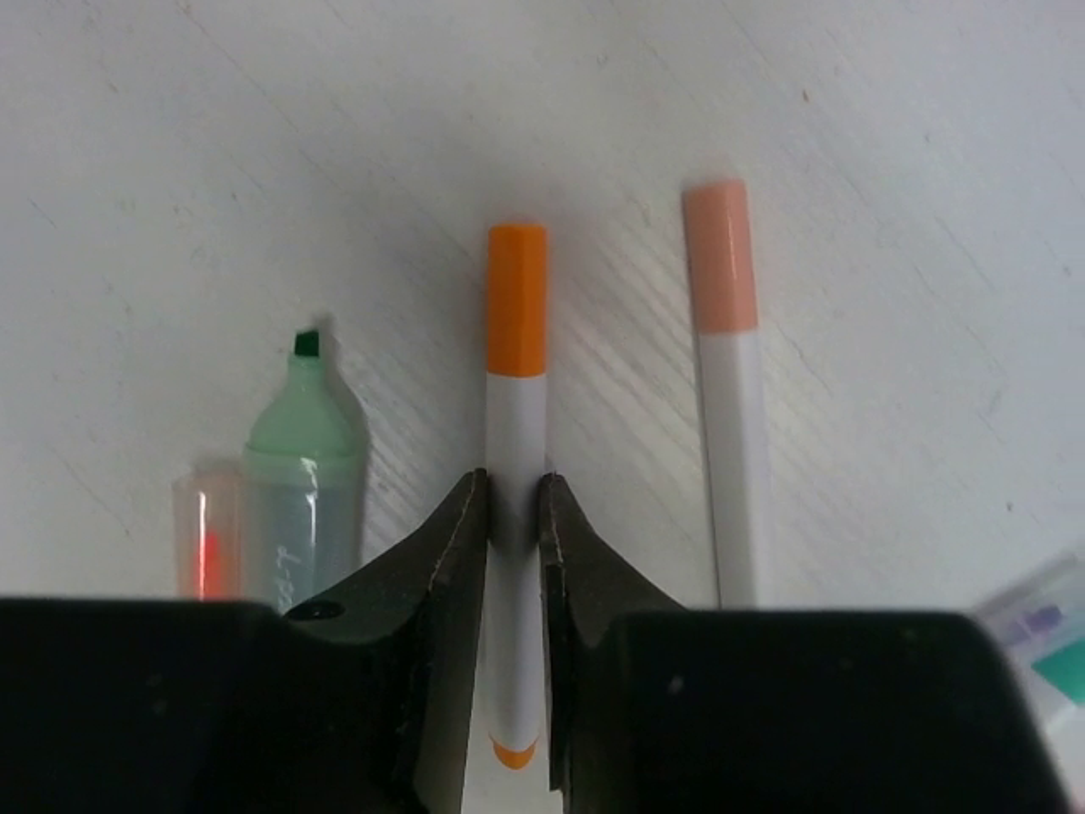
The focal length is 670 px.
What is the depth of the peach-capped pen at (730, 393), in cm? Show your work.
Real size ≈ 1.4 cm
Edges: (699, 396), (762, 391)
Size in the image = sqrt((762 - 699)^2 + (396 - 391)^2) = 63 px
Distance from the camera = focal length * real size / size in the image = 670 * 1.4 / 63 = 14.9 cm
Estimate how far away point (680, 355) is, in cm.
14.7
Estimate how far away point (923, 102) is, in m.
0.138
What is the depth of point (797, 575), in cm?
15.8
